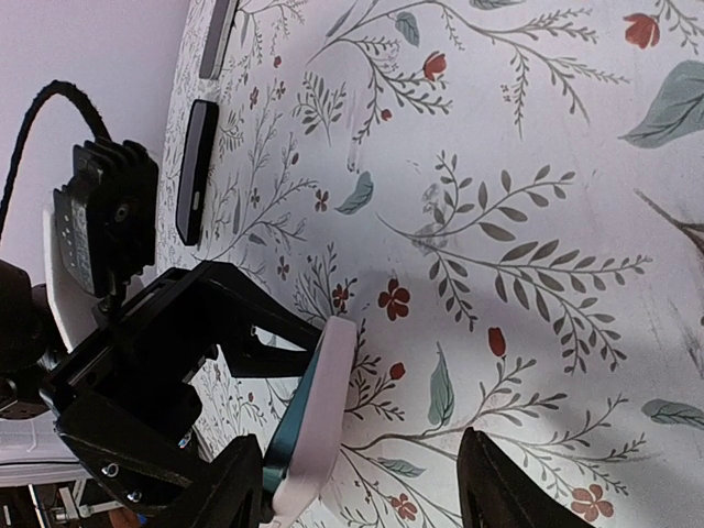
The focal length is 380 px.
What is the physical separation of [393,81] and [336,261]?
0.09 metres

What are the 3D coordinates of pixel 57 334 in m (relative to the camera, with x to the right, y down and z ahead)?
(-0.162, 0.040, 0.158)

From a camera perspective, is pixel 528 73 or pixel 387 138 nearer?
pixel 528 73

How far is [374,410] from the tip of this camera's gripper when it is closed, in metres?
0.07

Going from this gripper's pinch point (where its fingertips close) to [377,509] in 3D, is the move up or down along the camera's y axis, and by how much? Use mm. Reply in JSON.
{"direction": "down", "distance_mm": 71}

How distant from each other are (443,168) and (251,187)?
0.548ft

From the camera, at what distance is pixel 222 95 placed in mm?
317

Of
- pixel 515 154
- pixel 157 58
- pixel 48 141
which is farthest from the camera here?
pixel 157 58

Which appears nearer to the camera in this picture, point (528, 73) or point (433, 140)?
point (528, 73)

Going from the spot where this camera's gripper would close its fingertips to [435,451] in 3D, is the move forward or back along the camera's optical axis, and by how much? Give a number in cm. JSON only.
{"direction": "forward", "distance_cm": 3.8}

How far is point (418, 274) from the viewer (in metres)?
0.14

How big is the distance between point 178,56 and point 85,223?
58.1cm

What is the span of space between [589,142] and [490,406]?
0.289 feet

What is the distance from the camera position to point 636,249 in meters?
0.08

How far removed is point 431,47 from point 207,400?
1.291 ft

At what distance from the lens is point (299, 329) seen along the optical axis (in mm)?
169

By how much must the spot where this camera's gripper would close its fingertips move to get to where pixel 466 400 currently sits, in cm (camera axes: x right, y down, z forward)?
(3.8, -0.4, 2.8)

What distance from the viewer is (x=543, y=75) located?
94 millimetres

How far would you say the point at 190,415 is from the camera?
0.562ft

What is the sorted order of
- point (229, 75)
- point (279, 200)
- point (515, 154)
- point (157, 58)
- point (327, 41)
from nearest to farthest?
point (515, 154), point (327, 41), point (279, 200), point (229, 75), point (157, 58)

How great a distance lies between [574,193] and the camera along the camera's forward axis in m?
0.09

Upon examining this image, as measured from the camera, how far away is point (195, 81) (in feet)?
1.34

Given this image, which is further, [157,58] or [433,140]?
[157,58]

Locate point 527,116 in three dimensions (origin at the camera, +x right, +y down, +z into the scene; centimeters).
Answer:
(5.3, -4.5, 10.1)

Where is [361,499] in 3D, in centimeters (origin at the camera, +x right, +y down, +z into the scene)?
(0.4, 12.3, 16.8)

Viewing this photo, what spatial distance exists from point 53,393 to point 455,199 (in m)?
0.17

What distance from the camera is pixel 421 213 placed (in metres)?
0.14
